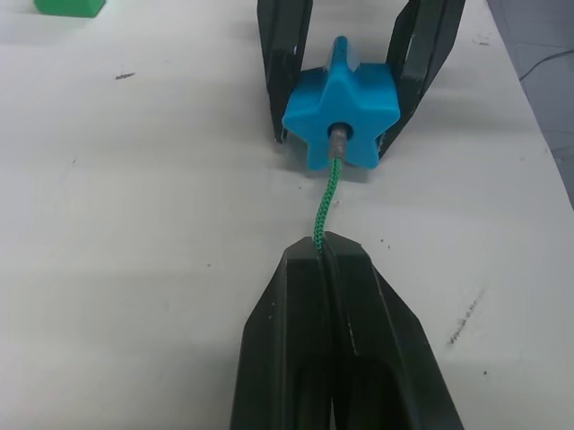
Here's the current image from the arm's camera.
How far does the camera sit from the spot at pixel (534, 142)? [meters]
Approximately 0.128 m.
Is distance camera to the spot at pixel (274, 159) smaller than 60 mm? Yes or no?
No
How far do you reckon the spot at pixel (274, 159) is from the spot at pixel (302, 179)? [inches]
Estimated: 0.5 in.
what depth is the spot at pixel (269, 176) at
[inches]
4.7 in or so.
